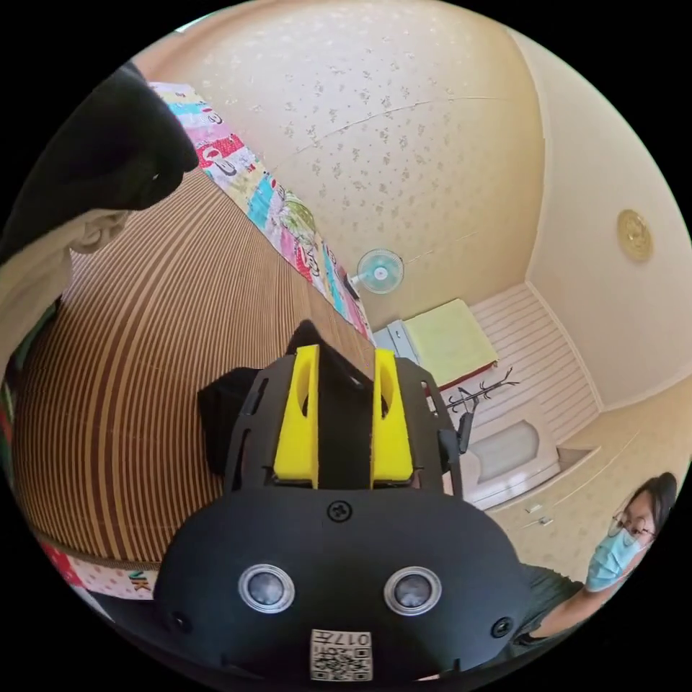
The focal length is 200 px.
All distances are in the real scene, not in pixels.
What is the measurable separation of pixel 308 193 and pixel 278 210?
0.45 metres

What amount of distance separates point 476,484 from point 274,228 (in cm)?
319.4

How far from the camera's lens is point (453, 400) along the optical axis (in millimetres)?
2369

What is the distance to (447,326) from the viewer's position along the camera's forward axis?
98.81 inches

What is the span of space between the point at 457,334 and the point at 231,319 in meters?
2.64

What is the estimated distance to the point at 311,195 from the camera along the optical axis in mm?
1216

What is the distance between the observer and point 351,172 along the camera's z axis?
1125 mm

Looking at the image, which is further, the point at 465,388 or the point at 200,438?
the point at 465,388

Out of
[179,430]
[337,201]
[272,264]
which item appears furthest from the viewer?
[337,201]

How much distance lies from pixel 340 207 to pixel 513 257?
7.952 feet

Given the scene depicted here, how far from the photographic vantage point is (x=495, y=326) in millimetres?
2511

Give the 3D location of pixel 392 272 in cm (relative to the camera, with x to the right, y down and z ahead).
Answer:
(35.5, -66.7, 159.4)

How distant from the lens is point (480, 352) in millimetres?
2240

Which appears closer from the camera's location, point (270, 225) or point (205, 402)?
point (205, 402)

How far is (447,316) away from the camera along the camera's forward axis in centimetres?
255.6

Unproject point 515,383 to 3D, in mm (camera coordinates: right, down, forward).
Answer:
(2208, 399, 2152)

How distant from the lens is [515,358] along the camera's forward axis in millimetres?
2256

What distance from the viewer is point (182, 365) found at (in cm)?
23.4

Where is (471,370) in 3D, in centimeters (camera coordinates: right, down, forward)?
(148.2, 21.7, 222.3)

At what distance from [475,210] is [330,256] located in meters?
1.53

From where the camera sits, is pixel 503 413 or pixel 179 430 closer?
pixel 179 430

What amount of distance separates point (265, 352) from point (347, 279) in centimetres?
141.2

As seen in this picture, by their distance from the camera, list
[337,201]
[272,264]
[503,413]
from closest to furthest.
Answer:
[272,264] < [337,201] < [503,413]
